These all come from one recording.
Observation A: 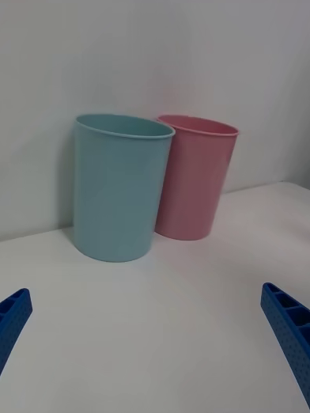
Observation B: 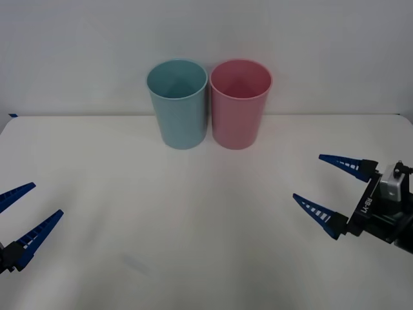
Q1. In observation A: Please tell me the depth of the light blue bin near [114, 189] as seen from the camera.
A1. Approximately 474 millimetres

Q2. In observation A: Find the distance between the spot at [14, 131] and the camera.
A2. Approximately 488 millimetres

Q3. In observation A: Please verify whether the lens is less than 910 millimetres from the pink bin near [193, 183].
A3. Yes

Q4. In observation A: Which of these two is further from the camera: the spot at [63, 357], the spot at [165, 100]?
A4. The spot at [165, 100]

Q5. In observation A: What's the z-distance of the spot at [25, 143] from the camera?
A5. Approximately 507 millimetres

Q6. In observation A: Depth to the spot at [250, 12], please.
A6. Approximately 689 millimetres

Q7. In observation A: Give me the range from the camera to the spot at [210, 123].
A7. Approximately 665 millimetres

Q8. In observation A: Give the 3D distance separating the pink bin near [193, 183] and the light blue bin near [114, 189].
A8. Approximately 174 millimetres

